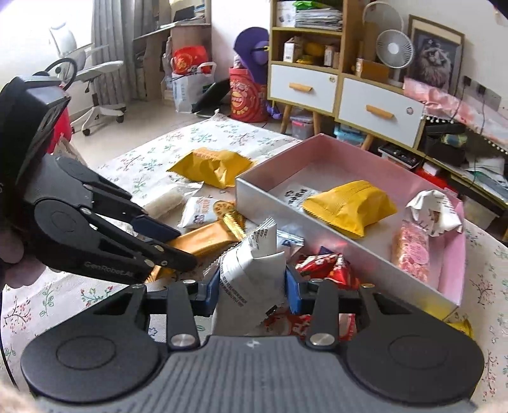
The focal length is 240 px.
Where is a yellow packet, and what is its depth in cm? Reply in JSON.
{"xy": [217, 168], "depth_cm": 29.9}
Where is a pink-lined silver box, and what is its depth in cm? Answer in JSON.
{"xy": [321, 162], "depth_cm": 36.6}
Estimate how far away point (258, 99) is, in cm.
129.8
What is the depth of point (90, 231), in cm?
11.8
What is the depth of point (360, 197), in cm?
22.0
